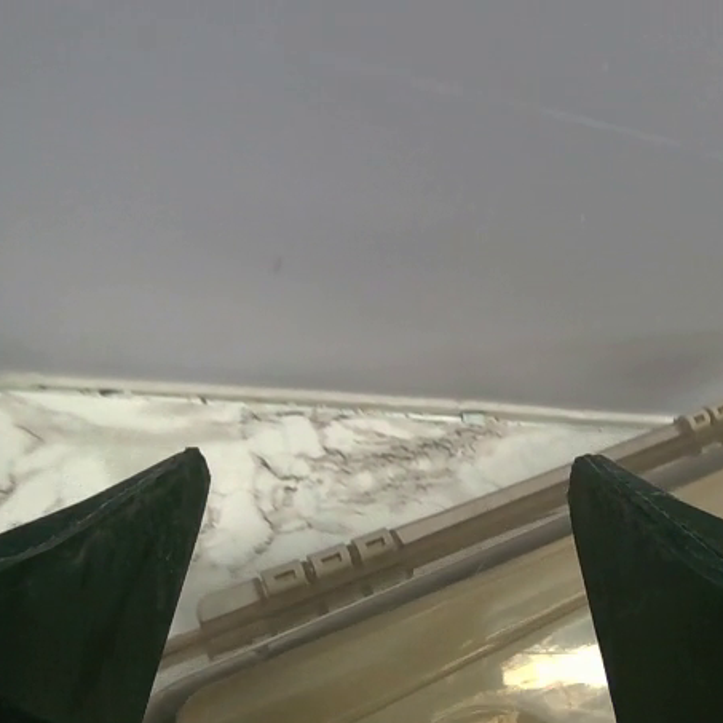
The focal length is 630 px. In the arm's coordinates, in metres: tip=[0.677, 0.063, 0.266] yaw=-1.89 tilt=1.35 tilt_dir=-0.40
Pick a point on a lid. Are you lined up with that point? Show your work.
Lid: at (466, 663)
Going straight down, the gripper lands at: (361, 498)
Offset right in the image ≈ 0.029 m
Offset up in the image ≈ -0.041 m
Image right, in the arm's axes = (cos(yaw), sin(yaw)) = (cos(-1.89), sin(-1.89)) = (-0.314, -0.949)
Image up, in the arm's axes = (-sin(yaw), cos(yaw)) = (0.949, -0.314)
Move = offset right × image right + offset up × image up = 0.029 × (-0.314, -0.949) + (-0.041) × (0.949, -0.314) = (-0.048, -0.015) m
Target = tip + move = (0.677, 0.063) + (-0.048, -0.015) = (0.629, 0.048) m
Distance to move = √((-0.048)² + (-0.015)²) = 0.050 m
Lined up (within 0.02 m)? 0.050 ≥ 0.02, so no
